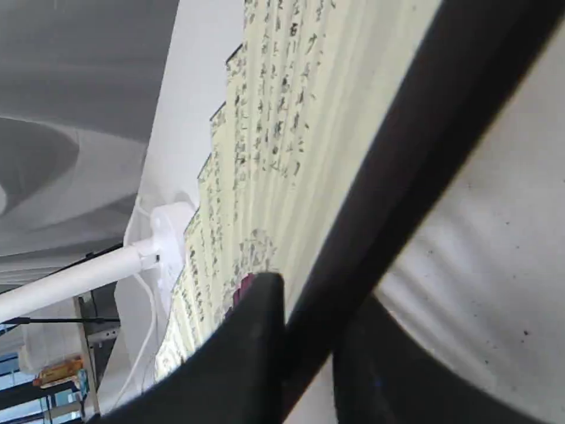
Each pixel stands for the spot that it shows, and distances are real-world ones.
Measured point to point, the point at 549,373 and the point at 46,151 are 1.91 m apart.
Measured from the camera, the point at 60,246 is 2.41 m away.
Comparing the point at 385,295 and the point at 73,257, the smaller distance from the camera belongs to the point at 385,295.
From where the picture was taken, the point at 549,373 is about 0.21 m away.
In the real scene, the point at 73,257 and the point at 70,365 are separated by 0.50 m, point to point.
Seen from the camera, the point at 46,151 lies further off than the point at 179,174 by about 1.25 m.
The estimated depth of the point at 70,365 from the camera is 2.56 m.
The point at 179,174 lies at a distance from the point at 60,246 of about 1.99 m.
